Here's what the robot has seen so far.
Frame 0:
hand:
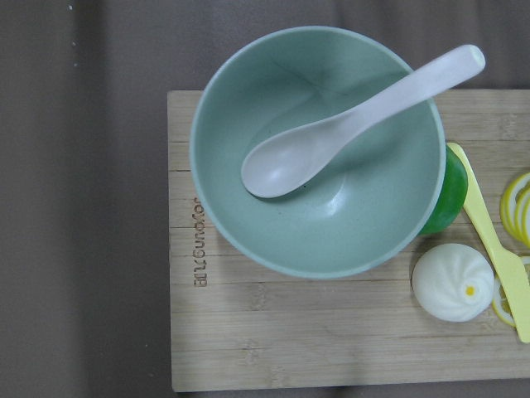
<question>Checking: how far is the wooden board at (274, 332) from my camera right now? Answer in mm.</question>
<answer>310 millimetres.</answer>
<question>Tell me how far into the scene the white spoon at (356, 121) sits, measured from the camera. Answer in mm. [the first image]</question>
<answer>221 millimetres.</answer>
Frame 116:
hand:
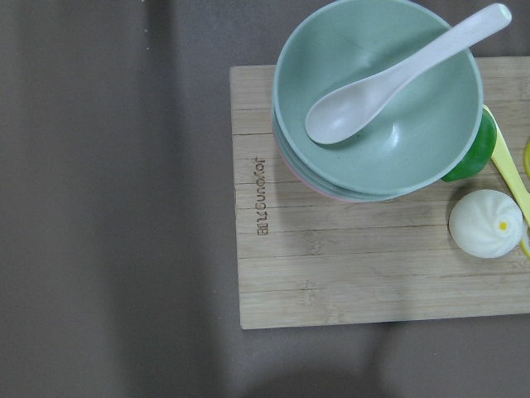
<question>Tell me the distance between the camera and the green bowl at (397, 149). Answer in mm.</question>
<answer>291 millimetres.</answer>
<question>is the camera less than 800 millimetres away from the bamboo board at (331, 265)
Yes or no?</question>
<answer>Yes.</answer>
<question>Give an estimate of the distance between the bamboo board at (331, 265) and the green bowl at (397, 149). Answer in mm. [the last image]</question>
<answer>122 millimetres.</answer>
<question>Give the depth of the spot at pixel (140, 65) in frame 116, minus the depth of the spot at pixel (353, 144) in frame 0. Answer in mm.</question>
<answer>103 millimetres.</answer>
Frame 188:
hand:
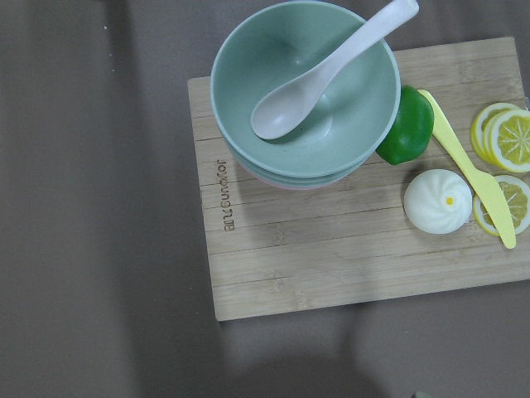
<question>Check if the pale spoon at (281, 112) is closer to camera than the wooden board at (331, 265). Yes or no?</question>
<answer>Yes.</answer>
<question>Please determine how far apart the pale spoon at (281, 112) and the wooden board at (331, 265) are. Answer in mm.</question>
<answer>156 millimetres.</answer>
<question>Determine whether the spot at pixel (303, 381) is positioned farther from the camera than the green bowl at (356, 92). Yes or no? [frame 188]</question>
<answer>Yes.</answer>
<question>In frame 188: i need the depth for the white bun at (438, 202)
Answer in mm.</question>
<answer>340 millimetres.</answer>
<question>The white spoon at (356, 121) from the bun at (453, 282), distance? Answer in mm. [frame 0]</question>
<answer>151 millimetres.</answer>
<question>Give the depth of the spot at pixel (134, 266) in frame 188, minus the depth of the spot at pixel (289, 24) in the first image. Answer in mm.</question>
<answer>64 millimetres.</answer>
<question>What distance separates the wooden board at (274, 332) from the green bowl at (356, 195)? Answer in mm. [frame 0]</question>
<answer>137 millimetres.</answer>
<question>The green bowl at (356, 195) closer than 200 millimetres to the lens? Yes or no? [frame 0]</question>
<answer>No.</answer>
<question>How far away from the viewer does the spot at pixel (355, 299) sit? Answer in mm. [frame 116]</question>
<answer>351 millimetres.</answer>
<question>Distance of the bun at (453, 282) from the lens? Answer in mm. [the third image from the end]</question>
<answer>282 millimetres.</answer>
